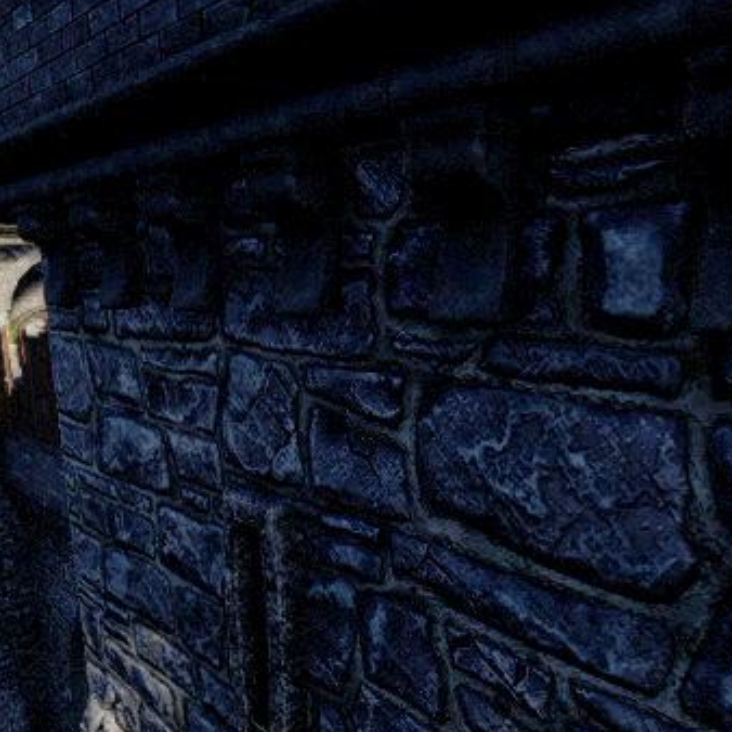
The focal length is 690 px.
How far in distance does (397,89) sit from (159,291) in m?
2.62

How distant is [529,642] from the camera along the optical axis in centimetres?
326

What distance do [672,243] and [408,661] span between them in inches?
95.5

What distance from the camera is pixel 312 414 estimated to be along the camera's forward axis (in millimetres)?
3961

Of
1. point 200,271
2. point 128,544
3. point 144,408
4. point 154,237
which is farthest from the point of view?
point 128,544

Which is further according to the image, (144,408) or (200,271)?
(144,408)

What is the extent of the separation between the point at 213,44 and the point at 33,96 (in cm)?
217

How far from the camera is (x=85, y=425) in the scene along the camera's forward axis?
5896mm

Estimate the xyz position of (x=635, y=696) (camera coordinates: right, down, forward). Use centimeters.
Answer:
(105, 134, 298)

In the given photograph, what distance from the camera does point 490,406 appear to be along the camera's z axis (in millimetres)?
3221

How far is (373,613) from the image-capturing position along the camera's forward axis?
3871 mm

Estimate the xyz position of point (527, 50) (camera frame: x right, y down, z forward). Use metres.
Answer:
(0.50, -1.02, 2.45)

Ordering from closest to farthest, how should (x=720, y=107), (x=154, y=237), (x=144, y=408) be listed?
(x=720, y=107) < (x=154, y=237) < (x=144, y=408)

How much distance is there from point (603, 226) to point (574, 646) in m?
1.74

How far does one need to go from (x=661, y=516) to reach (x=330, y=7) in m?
2.33

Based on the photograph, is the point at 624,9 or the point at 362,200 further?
the point at 362,200

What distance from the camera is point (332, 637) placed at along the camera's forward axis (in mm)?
4121

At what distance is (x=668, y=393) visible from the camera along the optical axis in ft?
9.02

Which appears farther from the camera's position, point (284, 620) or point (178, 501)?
point (178, 501)

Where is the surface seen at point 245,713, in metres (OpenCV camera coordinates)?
(-0.84, 2.42, 4.65)

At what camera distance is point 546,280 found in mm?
2979

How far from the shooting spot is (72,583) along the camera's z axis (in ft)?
47.7

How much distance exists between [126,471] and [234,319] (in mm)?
2053
